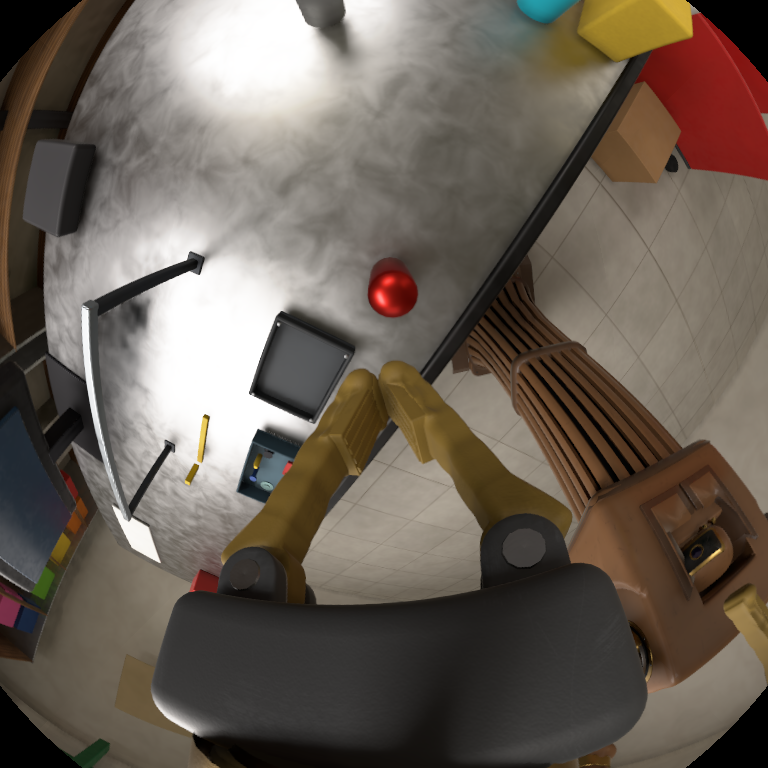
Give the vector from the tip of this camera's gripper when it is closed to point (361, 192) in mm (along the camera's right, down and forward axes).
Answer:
(-29, -254, 194)

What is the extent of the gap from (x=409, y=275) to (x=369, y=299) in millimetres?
50

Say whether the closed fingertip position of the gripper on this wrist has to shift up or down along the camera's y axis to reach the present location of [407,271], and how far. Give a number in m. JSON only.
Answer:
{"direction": "up", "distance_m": 0.130}

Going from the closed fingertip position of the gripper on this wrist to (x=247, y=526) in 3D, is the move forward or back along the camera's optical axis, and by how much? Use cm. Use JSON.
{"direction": "back", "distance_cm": 6.3}

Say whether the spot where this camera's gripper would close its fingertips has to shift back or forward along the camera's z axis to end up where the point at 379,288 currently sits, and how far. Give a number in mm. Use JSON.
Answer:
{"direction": "forward", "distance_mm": 161}

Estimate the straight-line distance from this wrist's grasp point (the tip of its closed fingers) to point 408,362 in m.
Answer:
0.337

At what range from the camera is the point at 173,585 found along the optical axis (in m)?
2.366

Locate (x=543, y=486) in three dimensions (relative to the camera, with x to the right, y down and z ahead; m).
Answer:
(1.406, 0.904, 2.226)

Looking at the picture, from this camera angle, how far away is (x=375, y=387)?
0.123 metres

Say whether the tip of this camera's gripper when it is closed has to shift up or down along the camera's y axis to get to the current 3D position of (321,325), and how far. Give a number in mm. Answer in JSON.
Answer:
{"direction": "up", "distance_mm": 91}

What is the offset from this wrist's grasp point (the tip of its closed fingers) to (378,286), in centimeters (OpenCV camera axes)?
(-0.6, -10.5, 16.0)

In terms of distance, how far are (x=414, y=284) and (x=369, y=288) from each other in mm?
48

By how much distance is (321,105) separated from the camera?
257mm

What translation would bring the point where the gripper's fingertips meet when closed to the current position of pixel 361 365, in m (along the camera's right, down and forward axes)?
(-0.036, -0.032, 0.334)

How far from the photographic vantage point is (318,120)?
27.0 cm

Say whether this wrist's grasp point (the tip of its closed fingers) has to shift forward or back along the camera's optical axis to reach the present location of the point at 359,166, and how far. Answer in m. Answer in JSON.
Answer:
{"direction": "forward", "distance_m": 0.174}

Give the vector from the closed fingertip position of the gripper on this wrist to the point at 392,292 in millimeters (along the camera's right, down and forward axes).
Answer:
(9, -98, 160)

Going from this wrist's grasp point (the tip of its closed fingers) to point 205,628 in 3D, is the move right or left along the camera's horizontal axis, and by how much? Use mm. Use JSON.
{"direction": "left", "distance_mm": 33}

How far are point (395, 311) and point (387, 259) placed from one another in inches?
3.94

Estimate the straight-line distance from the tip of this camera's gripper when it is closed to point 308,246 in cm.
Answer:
31.9
